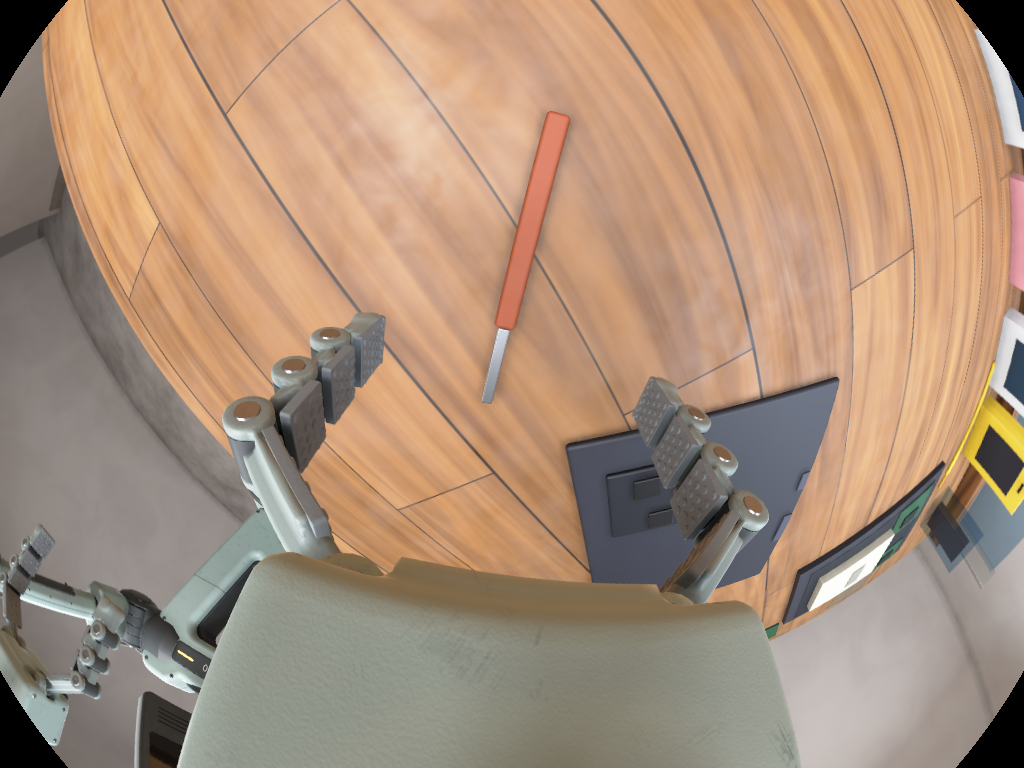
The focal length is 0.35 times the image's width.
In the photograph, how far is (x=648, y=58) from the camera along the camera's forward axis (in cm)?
13.5

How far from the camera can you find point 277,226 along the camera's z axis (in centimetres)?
19.2

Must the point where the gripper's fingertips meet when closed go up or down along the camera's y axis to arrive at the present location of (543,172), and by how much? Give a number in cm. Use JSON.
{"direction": "up", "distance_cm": 11.2}

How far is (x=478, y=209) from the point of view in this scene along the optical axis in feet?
0.630

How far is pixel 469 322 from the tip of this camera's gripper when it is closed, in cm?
9.2

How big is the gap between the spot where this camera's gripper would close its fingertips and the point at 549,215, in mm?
105

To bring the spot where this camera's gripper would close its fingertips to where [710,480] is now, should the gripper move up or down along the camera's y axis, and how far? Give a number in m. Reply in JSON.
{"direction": "down", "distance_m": 0.037}

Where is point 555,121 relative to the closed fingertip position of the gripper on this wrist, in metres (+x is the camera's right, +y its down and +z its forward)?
(0.022, -0.139, 0.009)

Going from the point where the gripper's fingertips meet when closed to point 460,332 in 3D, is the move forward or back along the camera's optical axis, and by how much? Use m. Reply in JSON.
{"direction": "forward", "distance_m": 0.084}

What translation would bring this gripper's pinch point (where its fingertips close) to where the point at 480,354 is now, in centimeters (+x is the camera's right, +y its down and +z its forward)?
(-2.4, -1.3, 9.3)

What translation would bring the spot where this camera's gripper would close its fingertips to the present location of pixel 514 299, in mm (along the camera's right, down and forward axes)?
(-1, -45, 66)

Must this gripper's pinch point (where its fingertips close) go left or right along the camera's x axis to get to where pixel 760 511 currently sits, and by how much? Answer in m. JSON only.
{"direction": "right", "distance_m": 0.072}

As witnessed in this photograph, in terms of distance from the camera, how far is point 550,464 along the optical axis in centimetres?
29.4

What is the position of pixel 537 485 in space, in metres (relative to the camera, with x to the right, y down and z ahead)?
(0.023, 0.091, 0.308)

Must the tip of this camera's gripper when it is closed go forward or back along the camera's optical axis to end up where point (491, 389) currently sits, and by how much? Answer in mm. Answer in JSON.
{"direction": "forward", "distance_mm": 102}

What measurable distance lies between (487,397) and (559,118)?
7.50 inches

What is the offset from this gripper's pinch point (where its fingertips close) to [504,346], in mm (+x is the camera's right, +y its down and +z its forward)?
(-7, -18, 84)

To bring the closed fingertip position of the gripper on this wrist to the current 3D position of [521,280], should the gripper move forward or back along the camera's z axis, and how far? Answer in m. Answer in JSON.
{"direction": "forward", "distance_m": 0.059}
